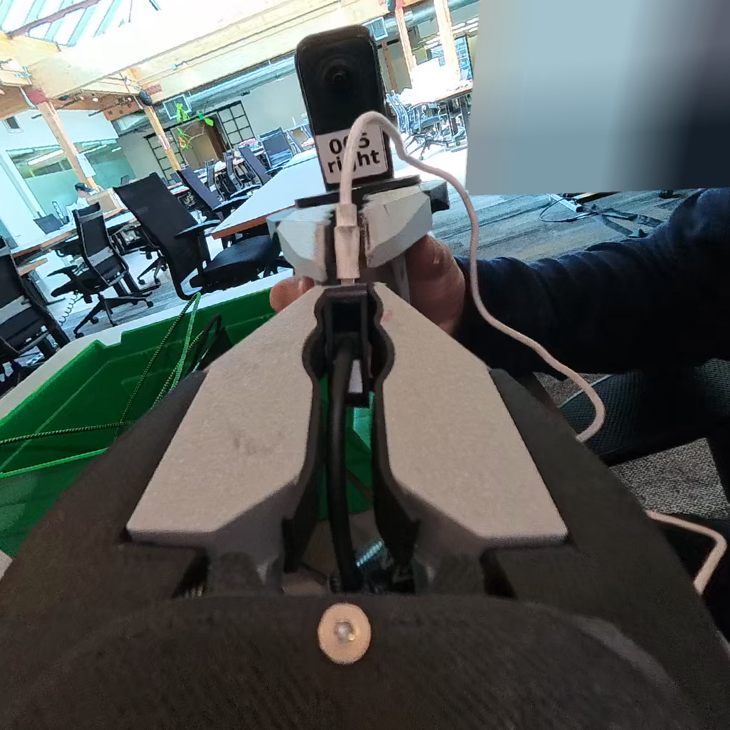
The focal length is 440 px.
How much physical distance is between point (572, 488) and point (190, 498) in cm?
6.1

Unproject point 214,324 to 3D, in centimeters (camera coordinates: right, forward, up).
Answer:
(-15.1, 42.8, 4.2)

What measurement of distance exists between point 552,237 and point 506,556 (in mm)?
2736

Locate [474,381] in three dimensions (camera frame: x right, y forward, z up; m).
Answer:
(0.023, 0.093, -0.003)

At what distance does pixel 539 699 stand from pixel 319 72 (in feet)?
0.865

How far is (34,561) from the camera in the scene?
0.061 metres

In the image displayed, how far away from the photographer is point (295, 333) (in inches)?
4.13

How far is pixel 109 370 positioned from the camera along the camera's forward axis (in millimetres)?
459

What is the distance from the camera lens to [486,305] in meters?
0.299

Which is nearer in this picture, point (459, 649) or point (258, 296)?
point (459, 649)

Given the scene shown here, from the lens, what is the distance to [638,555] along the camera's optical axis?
6.6cm

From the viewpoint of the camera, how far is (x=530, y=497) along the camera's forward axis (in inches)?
2.85

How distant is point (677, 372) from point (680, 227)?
141 millimetres

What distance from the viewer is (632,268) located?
1.042 feet

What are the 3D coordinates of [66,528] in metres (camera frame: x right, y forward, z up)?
(-0.044, 0.065, -0.023)

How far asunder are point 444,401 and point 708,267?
12.31 inches

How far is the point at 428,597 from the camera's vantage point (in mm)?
56

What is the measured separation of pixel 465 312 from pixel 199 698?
0.855 ft

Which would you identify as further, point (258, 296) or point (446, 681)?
point (258, 296)

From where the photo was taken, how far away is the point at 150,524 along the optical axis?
0.066 meters
